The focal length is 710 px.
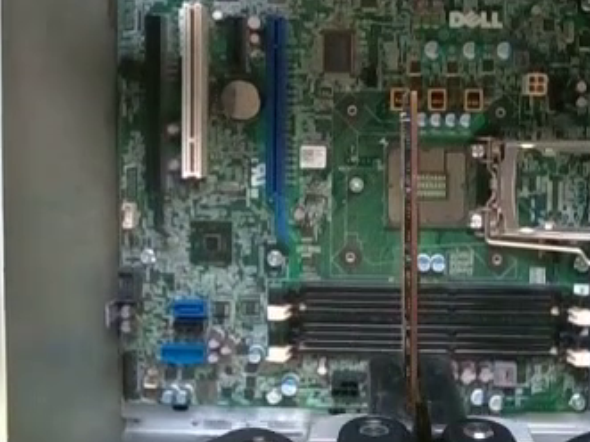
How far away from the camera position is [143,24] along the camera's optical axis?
35.9 cm

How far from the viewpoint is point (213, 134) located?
0.363 metres

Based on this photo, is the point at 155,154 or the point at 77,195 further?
the point at 155,154

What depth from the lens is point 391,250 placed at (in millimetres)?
361

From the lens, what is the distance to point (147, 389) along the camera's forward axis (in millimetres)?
385

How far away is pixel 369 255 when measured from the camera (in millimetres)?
363

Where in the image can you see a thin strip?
(409,243)

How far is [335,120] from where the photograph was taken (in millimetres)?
355

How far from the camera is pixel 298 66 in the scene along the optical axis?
0.354 m

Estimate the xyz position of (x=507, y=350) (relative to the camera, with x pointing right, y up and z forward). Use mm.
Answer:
(108, -66, 356)

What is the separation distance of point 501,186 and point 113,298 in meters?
0.205

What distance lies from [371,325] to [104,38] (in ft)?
0.642

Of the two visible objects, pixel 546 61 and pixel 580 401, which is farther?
pixel 580 401

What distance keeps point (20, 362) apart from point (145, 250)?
3.83 inches

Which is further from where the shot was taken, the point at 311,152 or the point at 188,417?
the point at 188,417

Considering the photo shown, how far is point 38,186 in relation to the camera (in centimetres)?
29.7

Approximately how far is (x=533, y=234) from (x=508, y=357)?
2.66 inches

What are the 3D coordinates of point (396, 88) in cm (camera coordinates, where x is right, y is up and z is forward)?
(5.0, 6.6, 34.3)
